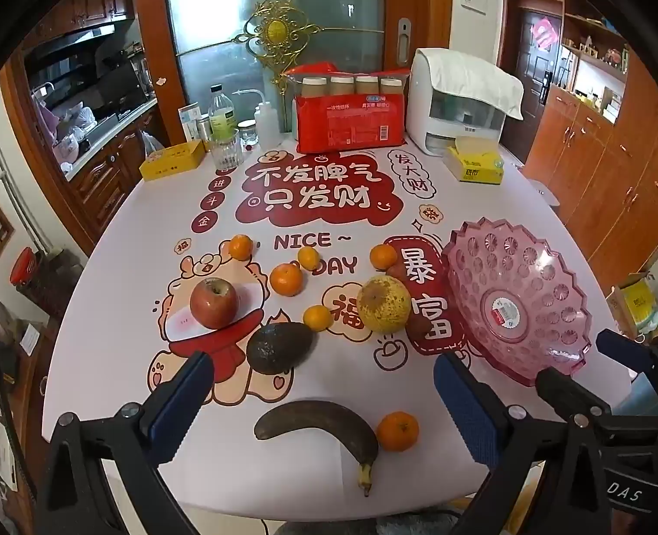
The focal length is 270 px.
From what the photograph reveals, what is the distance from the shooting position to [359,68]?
2.001 feet

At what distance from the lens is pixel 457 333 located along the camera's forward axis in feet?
1.063

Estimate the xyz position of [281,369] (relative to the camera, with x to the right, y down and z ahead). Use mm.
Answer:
(-51, 110, 273)

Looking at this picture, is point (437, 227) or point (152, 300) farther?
point (437, 227)

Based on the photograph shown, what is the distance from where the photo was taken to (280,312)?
0.348m

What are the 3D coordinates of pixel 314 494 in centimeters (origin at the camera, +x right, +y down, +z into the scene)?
(-1.4, 23.8, 20.5)

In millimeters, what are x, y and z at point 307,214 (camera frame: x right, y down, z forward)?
(-39, -94, 471)

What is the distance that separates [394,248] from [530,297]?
248 millimetres

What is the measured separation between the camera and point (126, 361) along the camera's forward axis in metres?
0.289

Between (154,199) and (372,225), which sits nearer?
(372,225)

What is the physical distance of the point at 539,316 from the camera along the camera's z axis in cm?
31.9

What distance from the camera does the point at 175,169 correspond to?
0.599m

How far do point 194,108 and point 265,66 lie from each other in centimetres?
24.0

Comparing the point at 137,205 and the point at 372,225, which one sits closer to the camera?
the point at 372,225

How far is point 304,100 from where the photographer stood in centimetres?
51.3

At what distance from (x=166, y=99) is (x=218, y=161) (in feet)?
1.073

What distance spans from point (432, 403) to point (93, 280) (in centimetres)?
62.4

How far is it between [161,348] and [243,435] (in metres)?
0.171

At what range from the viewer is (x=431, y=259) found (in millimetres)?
405

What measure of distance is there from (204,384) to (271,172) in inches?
21.58

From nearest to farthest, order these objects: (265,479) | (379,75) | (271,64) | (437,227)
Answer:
(265,479) < (437,227) < (379,75) < (271,64)

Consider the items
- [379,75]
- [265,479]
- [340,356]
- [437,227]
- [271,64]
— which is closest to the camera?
[265,479]

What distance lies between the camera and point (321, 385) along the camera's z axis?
0.941 feet
